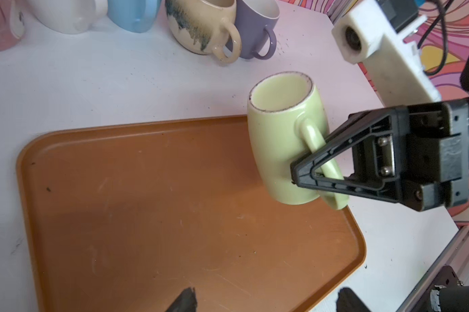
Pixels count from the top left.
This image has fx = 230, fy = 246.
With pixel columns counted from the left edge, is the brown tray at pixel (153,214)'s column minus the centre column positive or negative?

Negative

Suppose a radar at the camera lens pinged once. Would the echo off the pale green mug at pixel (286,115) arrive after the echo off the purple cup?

No

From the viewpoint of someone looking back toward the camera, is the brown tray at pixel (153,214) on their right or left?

Right

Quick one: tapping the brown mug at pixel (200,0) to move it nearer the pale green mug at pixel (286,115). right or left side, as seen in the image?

Left

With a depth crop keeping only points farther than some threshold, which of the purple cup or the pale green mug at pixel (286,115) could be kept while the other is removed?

The purple cup

